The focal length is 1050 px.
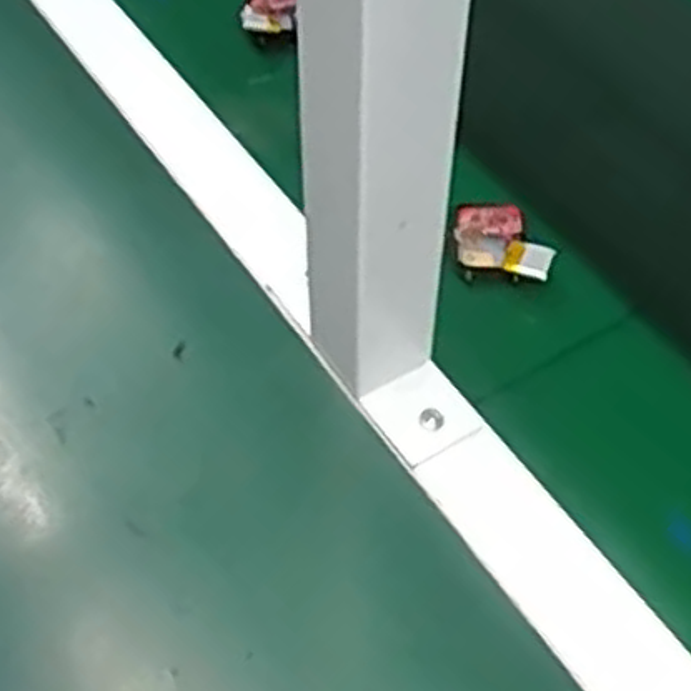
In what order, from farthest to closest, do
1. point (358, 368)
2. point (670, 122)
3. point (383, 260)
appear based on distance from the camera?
point (670, 122)
point (358, 368)
point (383, 260)

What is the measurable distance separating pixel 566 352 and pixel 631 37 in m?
0.375

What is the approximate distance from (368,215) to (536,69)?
463 mm

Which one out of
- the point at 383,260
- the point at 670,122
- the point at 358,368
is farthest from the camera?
the point at 670,122

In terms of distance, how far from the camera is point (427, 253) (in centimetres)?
40.3

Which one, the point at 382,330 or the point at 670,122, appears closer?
the point at 382,330

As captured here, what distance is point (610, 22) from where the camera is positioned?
75.6 centimetres

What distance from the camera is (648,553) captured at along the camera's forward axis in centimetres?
42.1

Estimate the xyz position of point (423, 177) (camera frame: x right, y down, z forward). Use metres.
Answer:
(0.027, -0.059, 0.367)

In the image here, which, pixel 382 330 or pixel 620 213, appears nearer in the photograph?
pixel 382 330

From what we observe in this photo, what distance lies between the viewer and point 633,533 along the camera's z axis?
1.397 feet

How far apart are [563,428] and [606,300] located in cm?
7.4

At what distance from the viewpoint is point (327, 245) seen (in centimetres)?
39.5

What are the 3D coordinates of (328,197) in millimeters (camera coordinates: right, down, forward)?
(-6, -53, 376)

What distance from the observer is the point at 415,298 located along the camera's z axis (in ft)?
1.388

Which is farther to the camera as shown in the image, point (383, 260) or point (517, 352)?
point (517, 352)

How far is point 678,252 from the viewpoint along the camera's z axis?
32.97 inches

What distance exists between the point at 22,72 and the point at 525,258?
0.296 metres

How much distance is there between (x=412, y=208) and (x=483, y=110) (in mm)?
455

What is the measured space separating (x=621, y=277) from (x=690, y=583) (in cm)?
49.1

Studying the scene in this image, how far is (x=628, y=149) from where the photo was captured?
809 millimetres

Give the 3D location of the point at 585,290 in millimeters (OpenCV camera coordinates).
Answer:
(113, -26, 496)

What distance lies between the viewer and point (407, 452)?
0.436 metres
